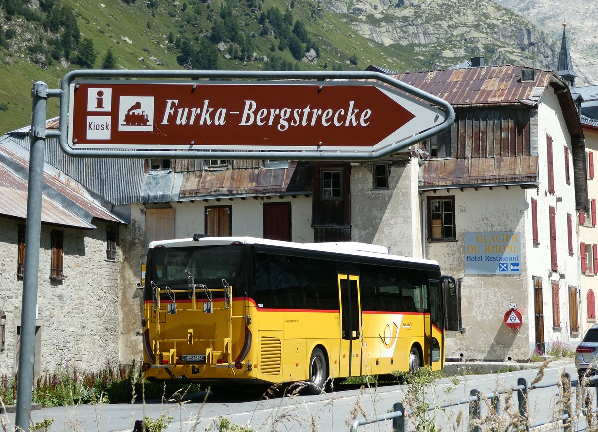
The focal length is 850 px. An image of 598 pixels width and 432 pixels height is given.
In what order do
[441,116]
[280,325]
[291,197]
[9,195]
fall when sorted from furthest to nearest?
[291,197] > [9,195] > [280,325] > [441,116]

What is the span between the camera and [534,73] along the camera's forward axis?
34250 millimetres

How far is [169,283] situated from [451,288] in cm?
978

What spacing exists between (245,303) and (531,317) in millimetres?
17174

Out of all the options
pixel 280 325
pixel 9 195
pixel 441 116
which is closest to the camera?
pixel 441 116

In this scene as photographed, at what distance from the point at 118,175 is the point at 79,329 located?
757 centimetres

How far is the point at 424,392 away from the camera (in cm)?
734

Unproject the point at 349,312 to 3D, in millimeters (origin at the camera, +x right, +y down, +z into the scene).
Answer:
(1204, 2323, 20469)

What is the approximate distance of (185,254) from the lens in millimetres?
18578

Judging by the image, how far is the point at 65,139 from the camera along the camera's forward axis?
507 centimetres

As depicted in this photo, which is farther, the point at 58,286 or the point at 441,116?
the point at 58,286

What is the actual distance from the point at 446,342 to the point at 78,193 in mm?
16249

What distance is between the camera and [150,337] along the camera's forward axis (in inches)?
729

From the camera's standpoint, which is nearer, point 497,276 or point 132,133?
point 132,133

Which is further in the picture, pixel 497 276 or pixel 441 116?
pixel 497 276

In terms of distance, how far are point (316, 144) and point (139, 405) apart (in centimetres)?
1322

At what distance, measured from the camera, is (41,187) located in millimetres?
4820

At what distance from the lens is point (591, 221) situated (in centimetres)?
5166

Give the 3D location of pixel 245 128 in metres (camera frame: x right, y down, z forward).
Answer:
(-0.32, -0.52, 5.05)

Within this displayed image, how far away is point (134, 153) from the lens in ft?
16.5

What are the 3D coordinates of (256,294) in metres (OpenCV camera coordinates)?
(-0.89, 1.65, 17.80)

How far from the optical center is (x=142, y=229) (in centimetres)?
3547

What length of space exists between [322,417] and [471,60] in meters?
36.5
